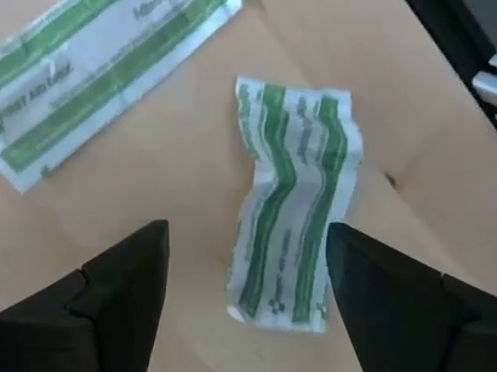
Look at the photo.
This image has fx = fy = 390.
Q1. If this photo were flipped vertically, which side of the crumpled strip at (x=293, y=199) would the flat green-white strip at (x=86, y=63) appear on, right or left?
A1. left

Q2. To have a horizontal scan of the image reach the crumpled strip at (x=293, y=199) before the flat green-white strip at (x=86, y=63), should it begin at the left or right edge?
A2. right

